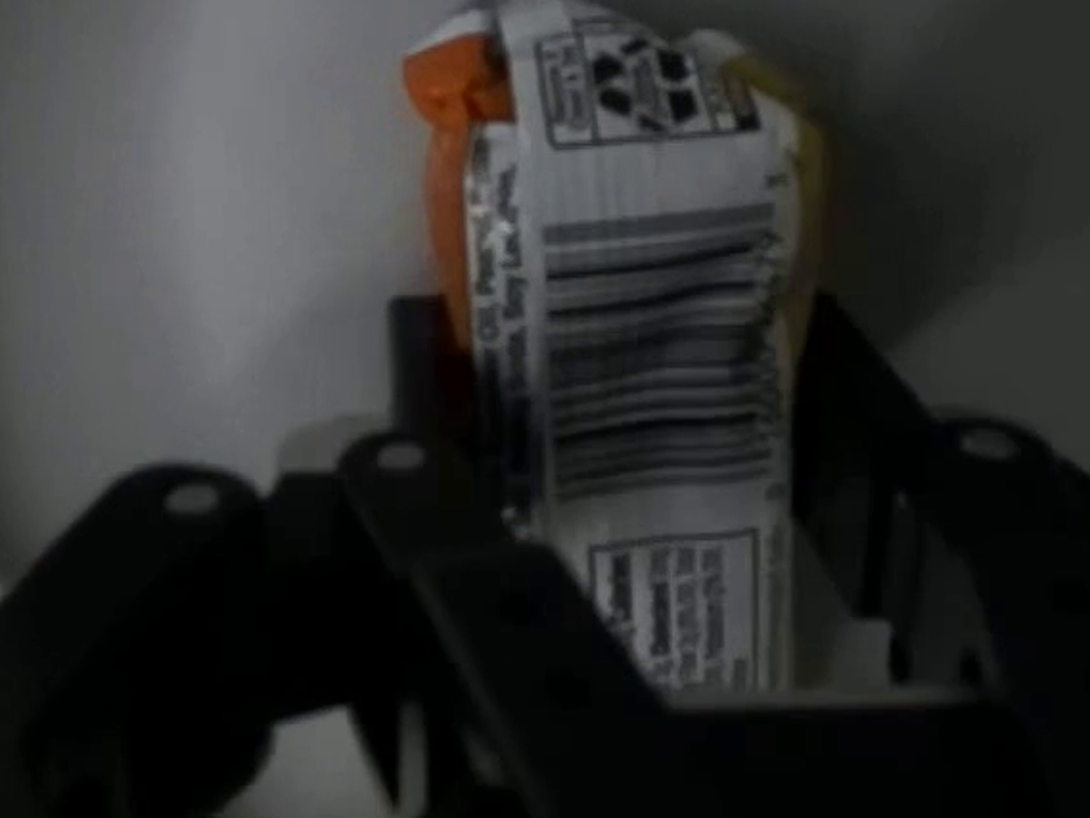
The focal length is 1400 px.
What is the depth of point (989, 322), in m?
0.190
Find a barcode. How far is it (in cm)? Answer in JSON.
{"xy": [665, 280], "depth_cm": 14.6}
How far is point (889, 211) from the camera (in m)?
0.184
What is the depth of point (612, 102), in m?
0.145
